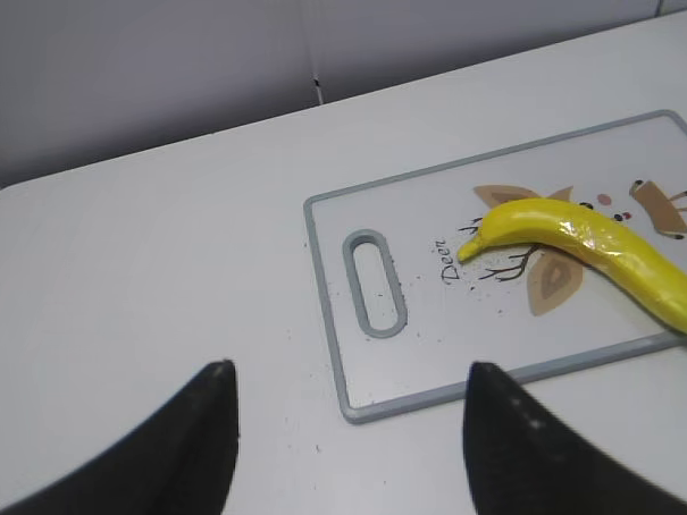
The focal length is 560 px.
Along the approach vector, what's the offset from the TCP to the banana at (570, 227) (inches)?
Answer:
About 12.4 inches.
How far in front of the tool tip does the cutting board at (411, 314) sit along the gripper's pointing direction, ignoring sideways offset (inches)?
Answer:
About 11.9 inches.
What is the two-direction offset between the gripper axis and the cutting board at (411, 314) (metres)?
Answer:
Right: 0.053 metres, down: 0.129 metres.
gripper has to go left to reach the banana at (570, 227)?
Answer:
No.
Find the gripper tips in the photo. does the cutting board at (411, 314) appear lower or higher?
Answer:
Higher.
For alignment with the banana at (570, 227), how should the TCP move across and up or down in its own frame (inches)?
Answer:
Right: 6.9 inches, down: 2.3 inches.
